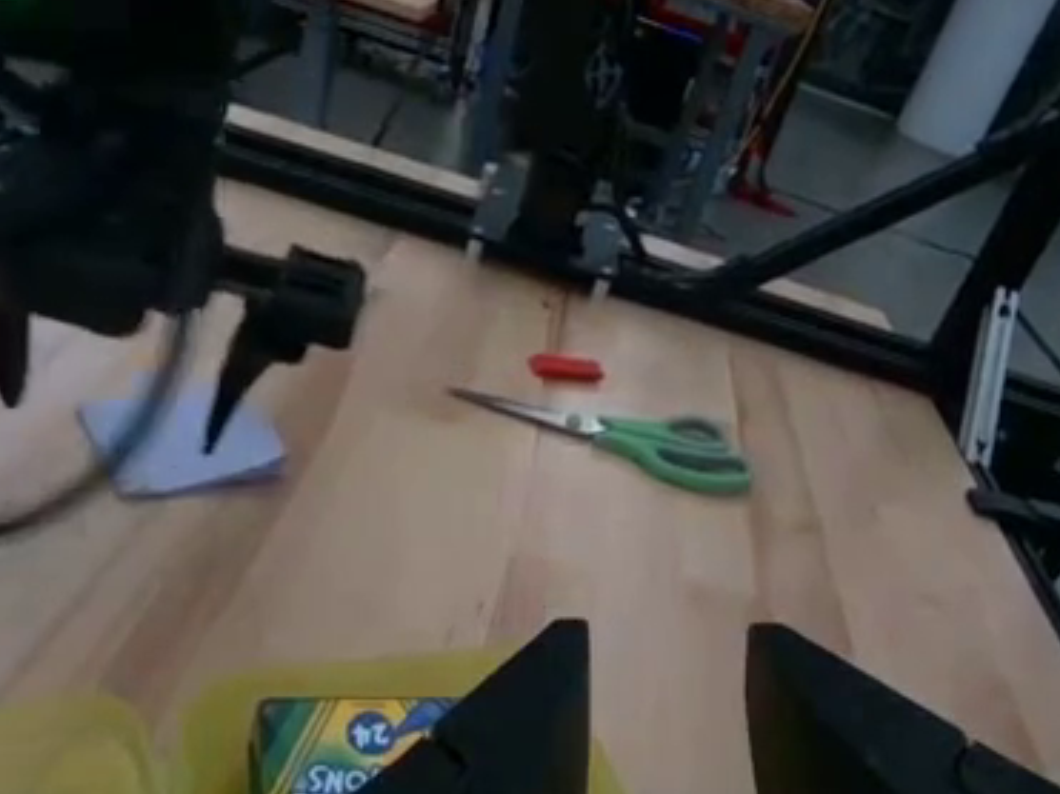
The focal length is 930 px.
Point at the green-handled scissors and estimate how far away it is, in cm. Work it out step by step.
Pixel: (681, 449)
Endpoints: (465, 388), (750, 470)
Size in pixels = √((750 - 465)² + (470 - 388)²) = 297 px
Real size ≈ 18.5 cm
Depth = focal length × real size / size in pixels = 930 × 18.5 / 297 = 57.9 cm
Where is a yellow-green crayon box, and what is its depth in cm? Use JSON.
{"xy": [324, 741], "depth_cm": 29.7}
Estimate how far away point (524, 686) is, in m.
0.085
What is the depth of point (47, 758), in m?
0.298
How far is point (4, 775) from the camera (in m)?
0.289
